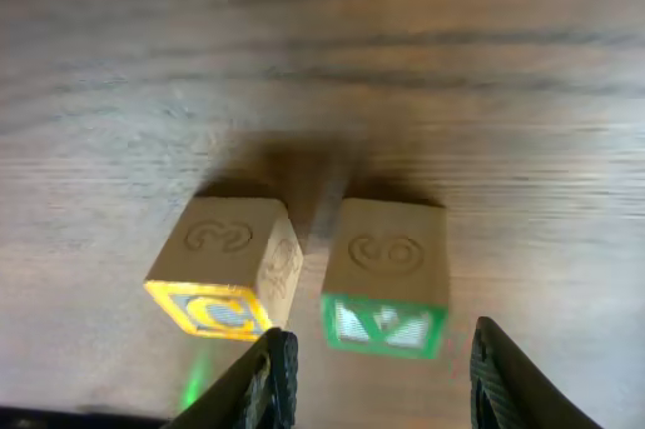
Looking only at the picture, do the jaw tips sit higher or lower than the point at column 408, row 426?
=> higher
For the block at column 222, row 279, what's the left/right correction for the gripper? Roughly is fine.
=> left 3 centimeters
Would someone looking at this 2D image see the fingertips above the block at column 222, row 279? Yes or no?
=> no
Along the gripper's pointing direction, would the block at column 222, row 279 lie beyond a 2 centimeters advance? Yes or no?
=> no
